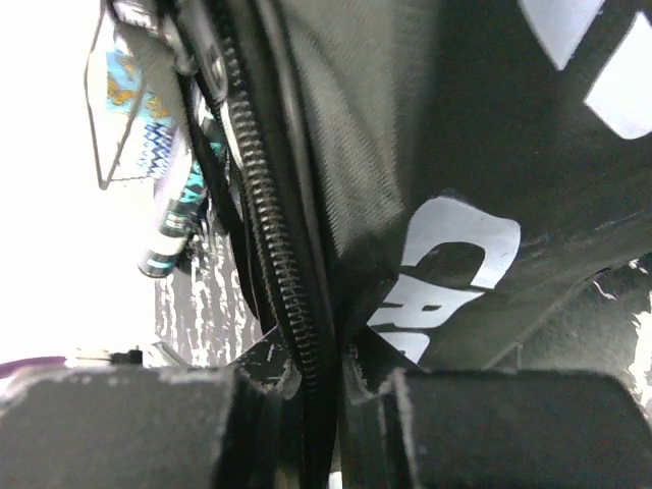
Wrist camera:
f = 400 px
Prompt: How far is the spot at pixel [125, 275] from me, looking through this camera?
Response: 83.1cm

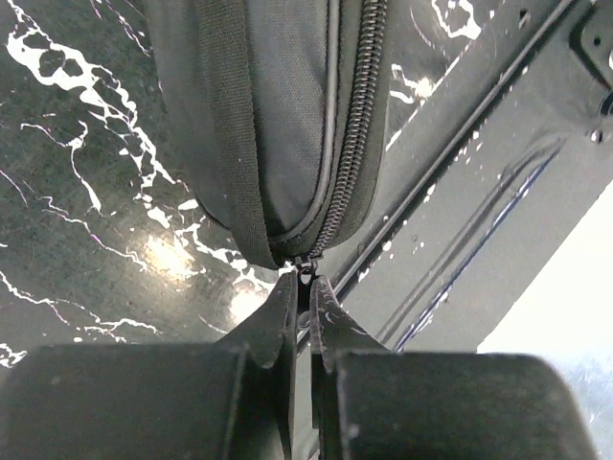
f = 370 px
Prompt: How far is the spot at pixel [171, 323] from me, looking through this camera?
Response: 24.2cm

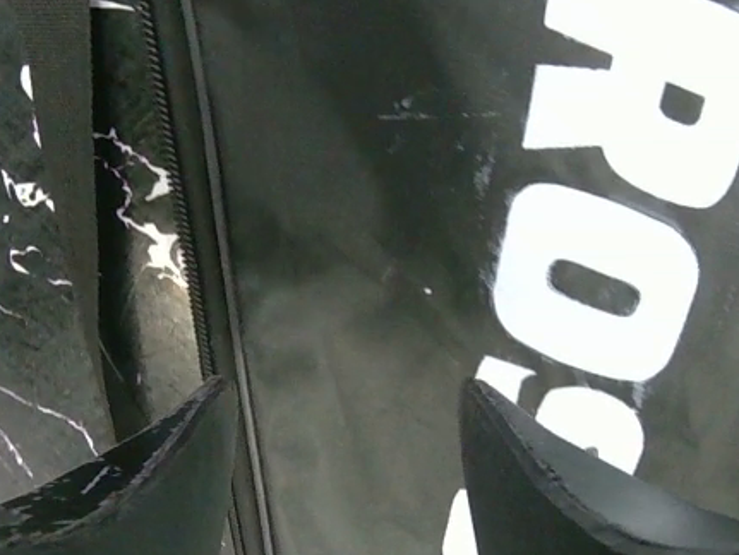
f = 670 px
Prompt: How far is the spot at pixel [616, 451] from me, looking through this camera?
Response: 18.4cm

